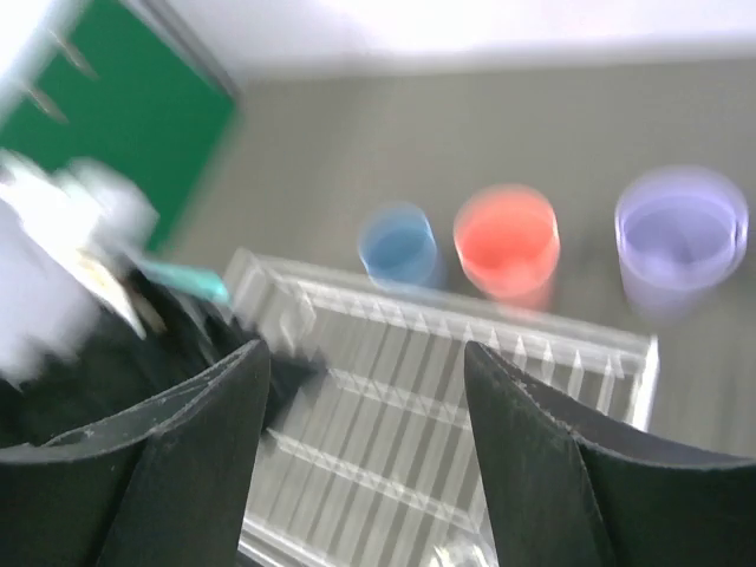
Operator check: the blue cup at (397, 242) left or right of TCP? Answer: The blue cup at (397, 242) lies to the gripper's right.
Would the blue cup at (397, 242) remain out ahead of the end effector after it moves 0.1 m forward? Answer yes or no. Answer: Yes
How far ahead of the fingertips, in the direction they point, is the dish rack at (369, 478)? Round it. Answer: Ignoring sideways offset, the dish rack at (369, 478) is ahead of the fingertips along the gripper's pointing direction by 0.08 m.
